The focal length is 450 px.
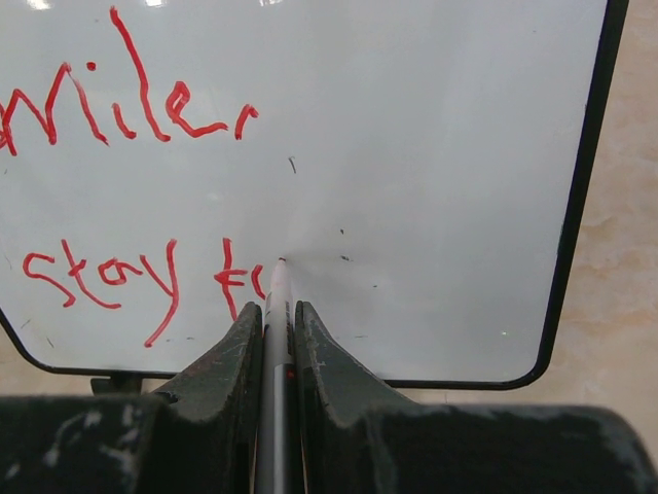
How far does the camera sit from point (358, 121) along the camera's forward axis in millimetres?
168

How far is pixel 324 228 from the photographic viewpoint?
0.636 ft

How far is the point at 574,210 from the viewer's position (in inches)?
7.08

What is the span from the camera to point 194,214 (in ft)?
0.65

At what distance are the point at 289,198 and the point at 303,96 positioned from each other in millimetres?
43

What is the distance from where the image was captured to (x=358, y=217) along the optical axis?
0.19 metres

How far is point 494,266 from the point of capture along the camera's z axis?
19.6 cm

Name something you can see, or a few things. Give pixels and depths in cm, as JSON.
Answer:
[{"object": "board", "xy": [434, 154], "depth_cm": 17.2}, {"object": "thin white marker", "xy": [278, 293], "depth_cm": 16.7}]

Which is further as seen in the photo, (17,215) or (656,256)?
(656,256)

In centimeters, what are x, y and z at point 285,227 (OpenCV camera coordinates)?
(-2.0, -0.8, 19.6)

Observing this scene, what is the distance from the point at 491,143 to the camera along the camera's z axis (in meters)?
0.17

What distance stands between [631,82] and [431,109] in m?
0.24

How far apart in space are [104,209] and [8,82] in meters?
0.06

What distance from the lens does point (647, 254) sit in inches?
10.81

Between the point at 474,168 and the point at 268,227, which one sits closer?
the point at 474,168

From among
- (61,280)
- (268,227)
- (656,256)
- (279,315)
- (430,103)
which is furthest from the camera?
(656,256)

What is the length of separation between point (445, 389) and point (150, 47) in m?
0.21

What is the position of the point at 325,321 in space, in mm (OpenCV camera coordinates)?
(-2, 37, 221)
